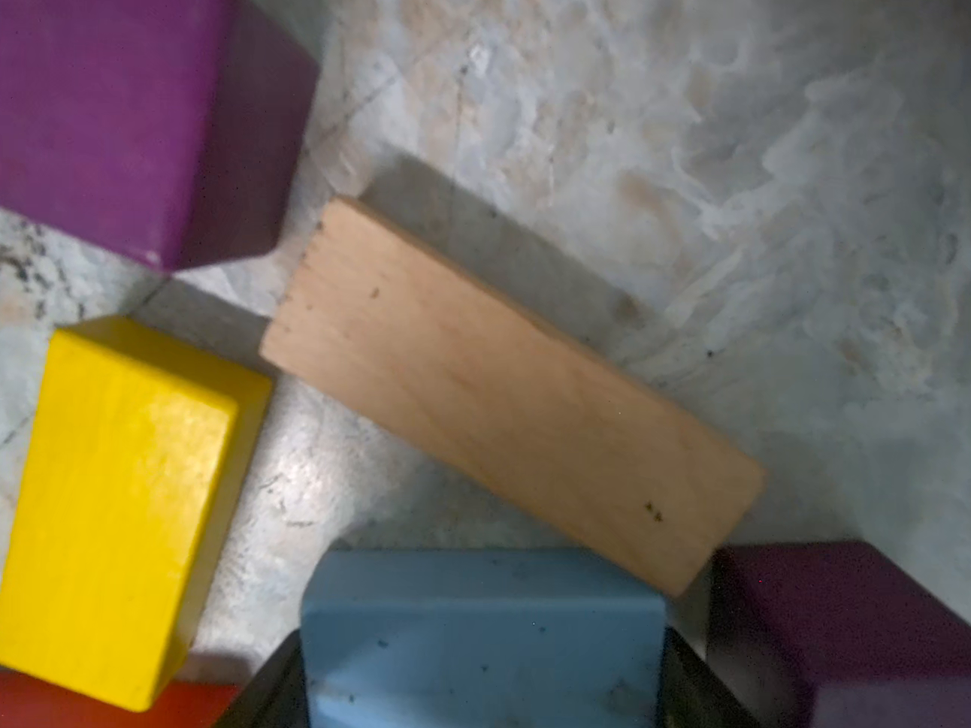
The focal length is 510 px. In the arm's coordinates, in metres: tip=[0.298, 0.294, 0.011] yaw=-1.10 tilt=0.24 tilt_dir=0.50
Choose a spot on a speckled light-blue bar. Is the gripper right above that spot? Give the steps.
Speckled light-blue bar: pixel (480, 617)
Where the gripper would land: (473, 656)
Offset right in the picture ≈ 0.001 m
Offset up in the picture ≈ 0.015 m
Picture right, in the arm's axes = (cos(yaw), sin(yaw)) = (cos(-1.10), sin(-1.10)) = (0.454, -0.891)
Picture up, in the arm's axes = (-sin(yaw), cos(yaw)) = (0.891, 0.454)
Move = offset right × picture right + offset up × picture up = 0.001 × (0.454, -0.891) + 0.015 × (0.891, 0.454) = (0.014, 0.006) m
Goal = tip + move = (0.298, 0.294) + (0.014, 0.006) = (0.312, 0.300) m
Length of the move = √(0.014² + 0.006²) = 0.015 m
Lined up (within 0.02 m)? 0.015 < 0.02, so yes
